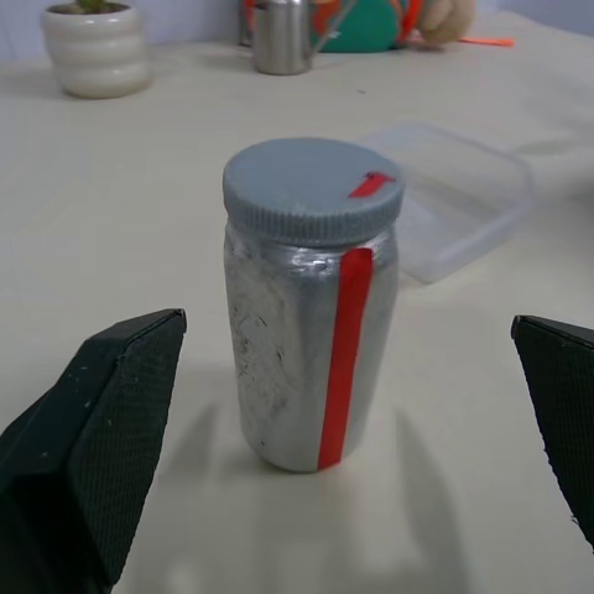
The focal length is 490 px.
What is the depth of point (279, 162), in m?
0.124
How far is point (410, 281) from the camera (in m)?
0.272
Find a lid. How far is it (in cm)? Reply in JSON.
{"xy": [293, 191], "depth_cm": 11.3}
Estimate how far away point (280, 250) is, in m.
0.112
